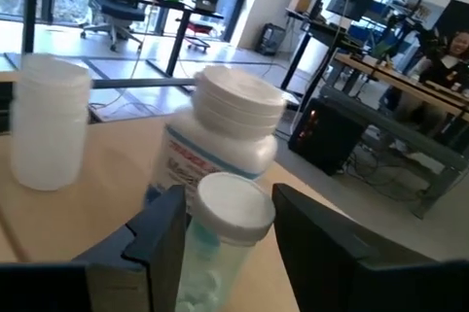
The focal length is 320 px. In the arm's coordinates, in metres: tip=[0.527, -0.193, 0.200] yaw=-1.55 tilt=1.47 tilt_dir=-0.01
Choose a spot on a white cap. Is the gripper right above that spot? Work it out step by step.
White cap: at (233, 209)
Where the gripper would land: (234, 195)
Offset right in the image ≈ -0.003 m
Offset up in the image ≈ -0.017 m
Image right, in the arm's axes = (cos(yaw), sin(yaw)) = (cos(-1.55), sin(-1.55)) = (0.021, -1.000)
Image up, in the arm's axes = (-sin(yaw), cos(yaw)) = (1.000, 0.021)
Move = offset right × image right + offset up × image up = -0.003 × (0.021, -1.000) + (-0.017) × (1.000, 0.021) = (-0.017, 0.003) m
Target = tip + move = (0.527, -0.193) + (-0.017, 0.003) = (0.510, -0.190) m
Distance to move = √((-0.017)² + 0.003²) = 0.017 m
Lined up (within 0.02 m)? 0.017 < 0.02, so yes
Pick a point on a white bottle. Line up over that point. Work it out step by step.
White bottle: at (218, 137)
Where the gripper would land: (234, 195)
Offset right in the image ≈ -0.006 m
Offset up in the image ≈ 0.028 m
Image right, in the arm's axes = (cos(yaw), sin(yaw)) = (cos(-1.55), sin(-1.55)) = (0.021, -1.000)
Image up, in the arm's axes = (-sin(yaw), cos(yaw)) = (1.000, 0.021)
Move = offset right × image right + offset up × image up = -0.006 × (0.021, -1.000) + 0.028 × (1.000, 0.021) = (0.028, 0.007) m
Target = tip + move = (0.527, -0.193) + (0.028, 0.007) = (0.555, -0.186) m
Distance to move = √(0.028² + 0.007²) = 0.029 m
Lined up already (within 0.02 m)? 0.029 ≥ 0.02, so no
